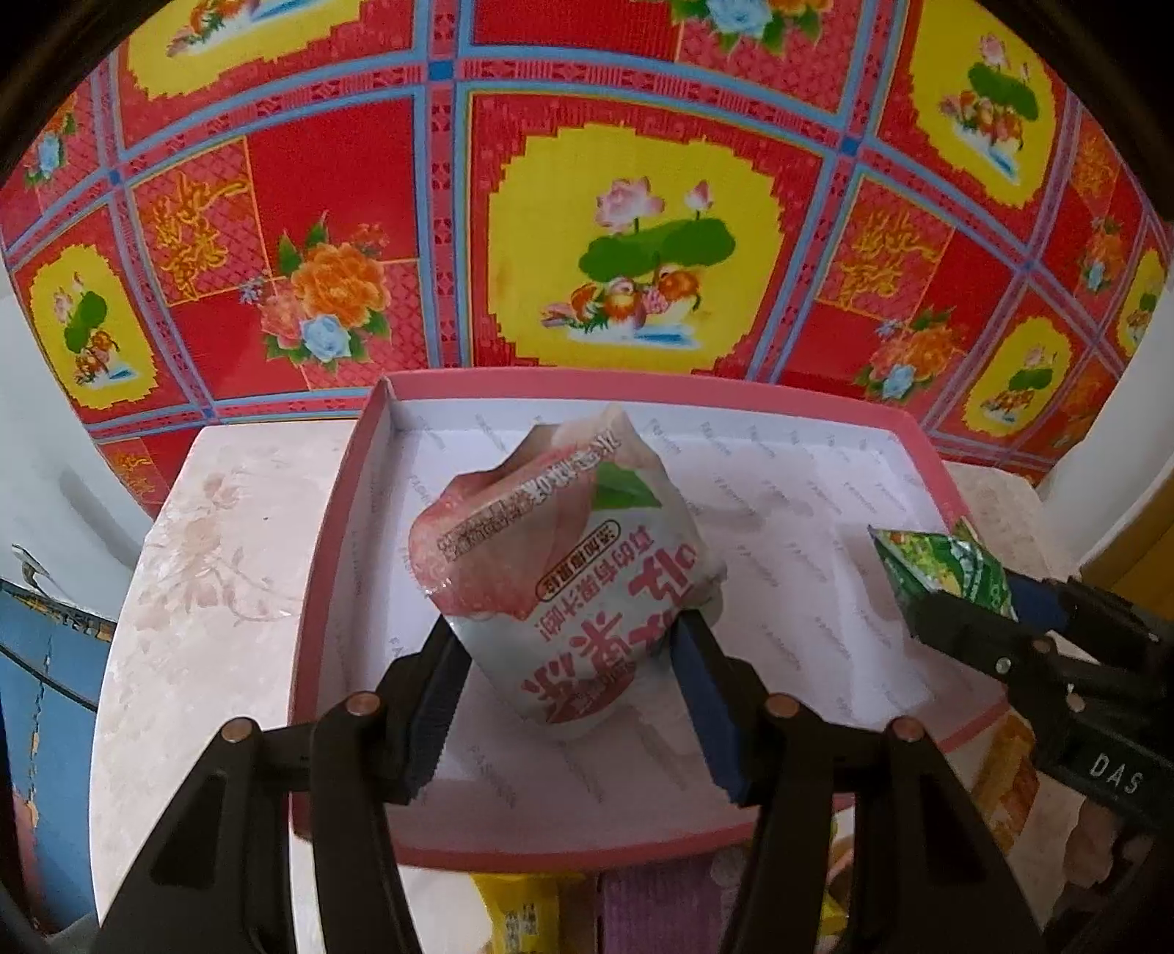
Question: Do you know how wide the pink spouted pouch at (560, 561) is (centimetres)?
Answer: 6.7 centimetres.

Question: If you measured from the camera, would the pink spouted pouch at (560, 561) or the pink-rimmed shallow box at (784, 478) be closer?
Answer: The pink spouted pouch.

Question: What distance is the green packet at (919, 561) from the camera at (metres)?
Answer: 0.116 metres.

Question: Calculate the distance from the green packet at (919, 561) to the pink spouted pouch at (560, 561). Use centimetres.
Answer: 12.0 centimetres.

